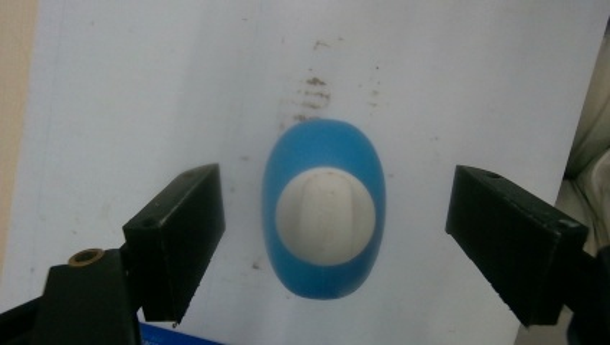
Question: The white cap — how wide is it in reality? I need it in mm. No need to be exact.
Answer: 32 millimeters.

